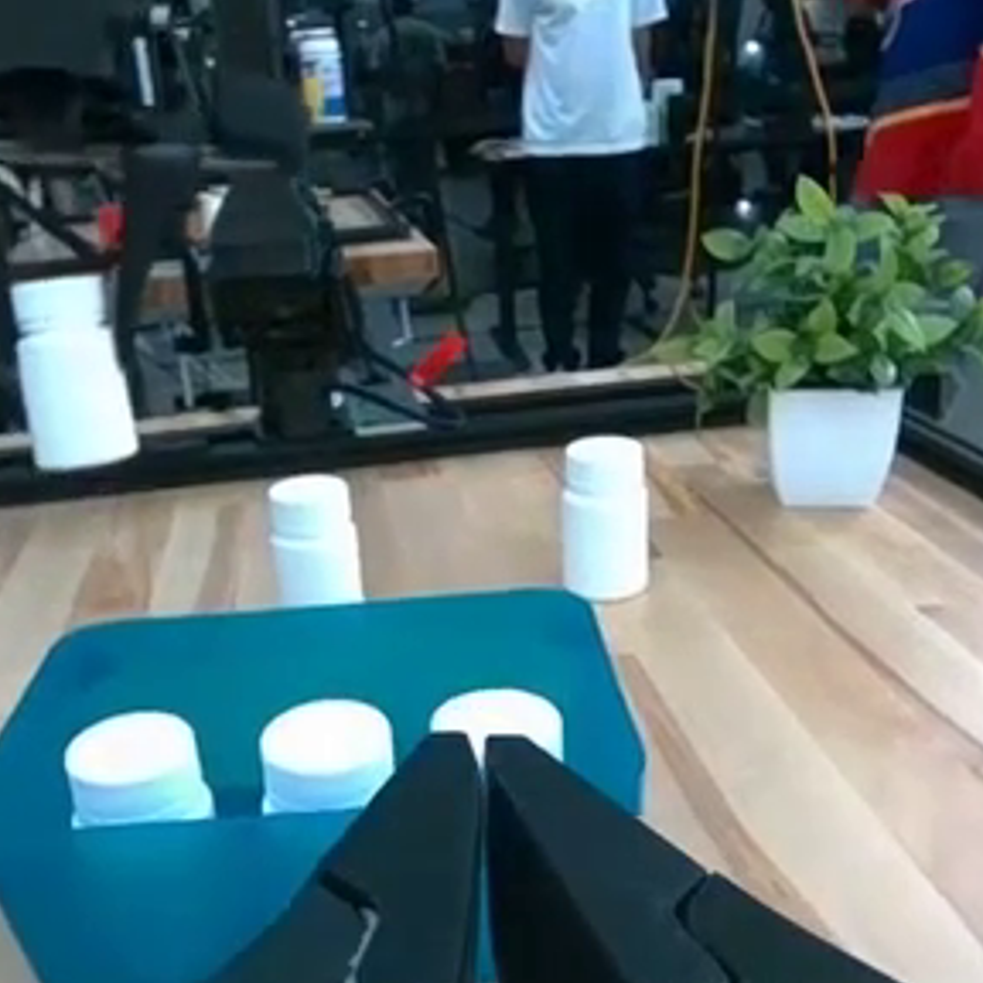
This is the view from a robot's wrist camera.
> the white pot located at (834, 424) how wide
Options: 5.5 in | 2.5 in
2.5 in
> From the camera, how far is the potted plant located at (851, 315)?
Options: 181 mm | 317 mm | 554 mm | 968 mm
554 mm
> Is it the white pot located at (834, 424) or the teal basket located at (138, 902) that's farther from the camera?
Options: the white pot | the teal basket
the white pot
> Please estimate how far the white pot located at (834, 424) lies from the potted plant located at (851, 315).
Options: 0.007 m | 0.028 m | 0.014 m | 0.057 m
0.057 m
